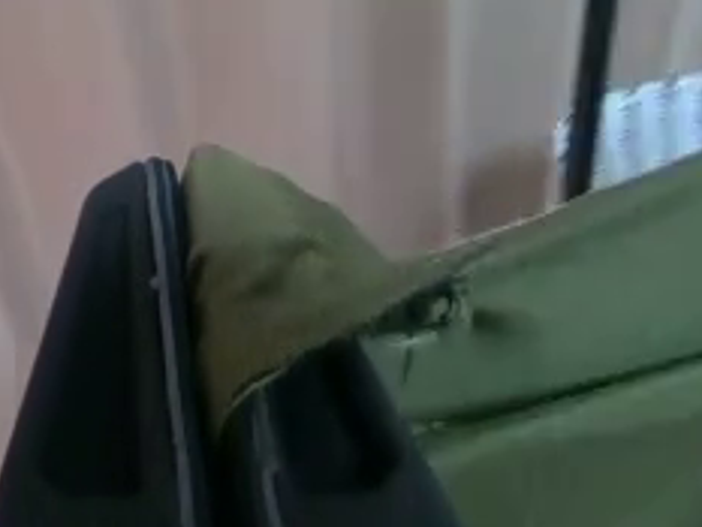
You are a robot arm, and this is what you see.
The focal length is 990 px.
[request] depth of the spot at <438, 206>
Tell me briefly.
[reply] 127.0 cm from the camera.
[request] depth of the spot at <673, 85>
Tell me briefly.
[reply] 103.2 cm from the camera.
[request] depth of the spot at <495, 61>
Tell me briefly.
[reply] 118.5 cm from the camera.
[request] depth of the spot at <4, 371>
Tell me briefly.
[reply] 93.9 cm from the camera.
